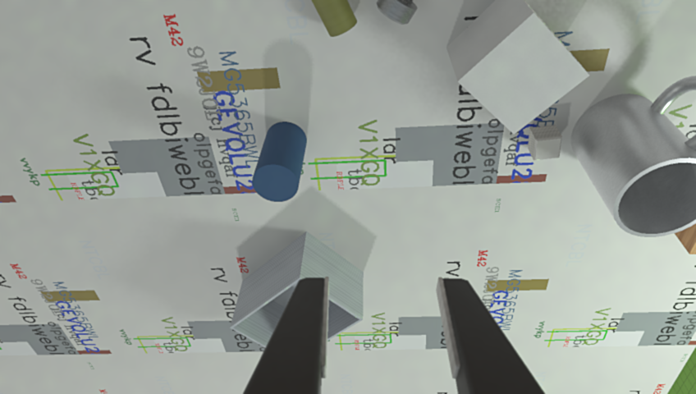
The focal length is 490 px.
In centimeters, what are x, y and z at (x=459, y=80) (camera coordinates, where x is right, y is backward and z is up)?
(6.9, -30.2, 7.2)

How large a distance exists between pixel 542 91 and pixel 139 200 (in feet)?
1.137

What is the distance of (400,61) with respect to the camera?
35.4 cm

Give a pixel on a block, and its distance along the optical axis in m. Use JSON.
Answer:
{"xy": [514, 63], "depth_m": 0.294}

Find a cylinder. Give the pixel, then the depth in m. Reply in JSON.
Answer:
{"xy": [280, 162], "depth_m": 0.343}

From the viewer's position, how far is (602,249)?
18.16 inches

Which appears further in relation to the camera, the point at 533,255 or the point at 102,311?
the point at 102,311

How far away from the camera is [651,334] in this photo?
1.764ft

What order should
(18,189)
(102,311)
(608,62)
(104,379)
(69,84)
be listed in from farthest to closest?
(104,379)
(102,311)
(18,189)
(69,84)
(608,62)

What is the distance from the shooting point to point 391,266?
1.591 ft

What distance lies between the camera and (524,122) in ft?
1.045

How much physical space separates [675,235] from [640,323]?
0.423ft

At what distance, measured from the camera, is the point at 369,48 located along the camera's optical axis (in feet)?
1.145

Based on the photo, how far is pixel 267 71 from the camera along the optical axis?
0.362 meters

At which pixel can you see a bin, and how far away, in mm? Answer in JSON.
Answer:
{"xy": [286, 273], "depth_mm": 436}

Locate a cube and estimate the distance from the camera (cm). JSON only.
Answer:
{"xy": [544, 142], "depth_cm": 36.9}

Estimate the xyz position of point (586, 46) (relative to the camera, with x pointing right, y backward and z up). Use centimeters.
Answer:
(16.7, -34.3, 10.6)

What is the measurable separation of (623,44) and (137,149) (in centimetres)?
38.0

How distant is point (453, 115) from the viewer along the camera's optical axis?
37.9 centimetres

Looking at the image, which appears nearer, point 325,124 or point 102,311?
point 325,124

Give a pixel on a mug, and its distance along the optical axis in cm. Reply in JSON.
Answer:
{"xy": [634, 149], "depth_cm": 31.7}

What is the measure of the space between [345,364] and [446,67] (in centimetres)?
38.6
